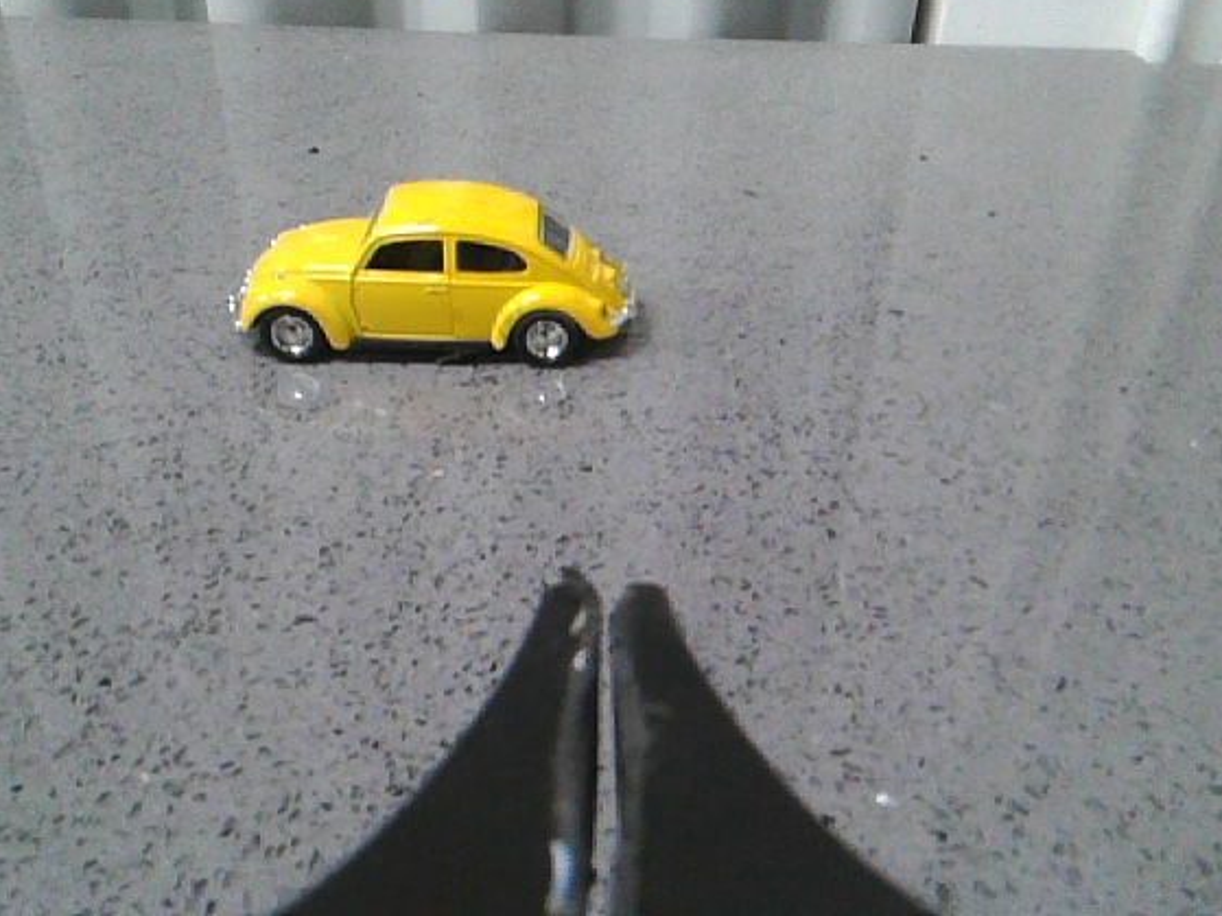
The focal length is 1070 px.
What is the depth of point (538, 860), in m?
0.067
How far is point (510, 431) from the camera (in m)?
0.268
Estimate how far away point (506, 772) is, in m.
0.078
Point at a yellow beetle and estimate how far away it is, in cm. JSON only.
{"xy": [457, 261], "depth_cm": 28.4}
